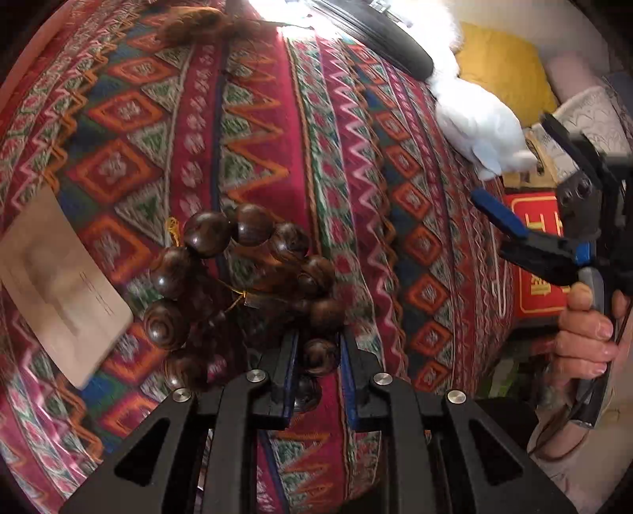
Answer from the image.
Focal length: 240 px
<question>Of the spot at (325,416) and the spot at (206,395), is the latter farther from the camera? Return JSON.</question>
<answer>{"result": false}</answer>
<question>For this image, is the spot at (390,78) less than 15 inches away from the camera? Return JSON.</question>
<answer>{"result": true}</answer>
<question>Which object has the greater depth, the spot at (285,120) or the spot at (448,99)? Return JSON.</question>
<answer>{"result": "spot at (448,99)"}</answer>
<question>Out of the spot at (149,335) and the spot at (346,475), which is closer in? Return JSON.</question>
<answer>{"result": "spot at (149,335)"}</answer>
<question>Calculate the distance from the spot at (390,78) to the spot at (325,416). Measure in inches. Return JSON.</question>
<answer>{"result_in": 13}</answer>
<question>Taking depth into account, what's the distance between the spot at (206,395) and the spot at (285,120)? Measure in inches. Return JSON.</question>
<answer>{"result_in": 6}</answer>
